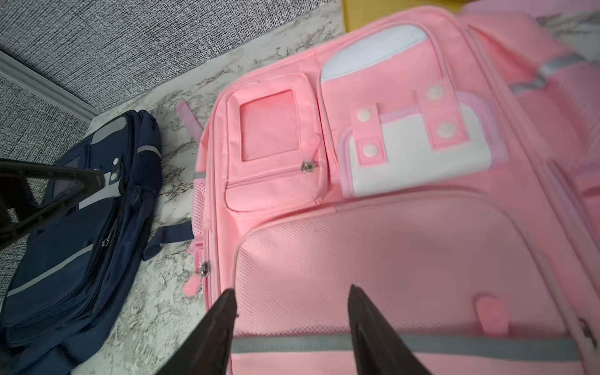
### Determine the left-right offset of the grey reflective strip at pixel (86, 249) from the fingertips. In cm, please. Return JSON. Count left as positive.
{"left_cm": 32.1}

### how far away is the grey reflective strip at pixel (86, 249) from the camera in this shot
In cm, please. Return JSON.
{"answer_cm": 32.1}

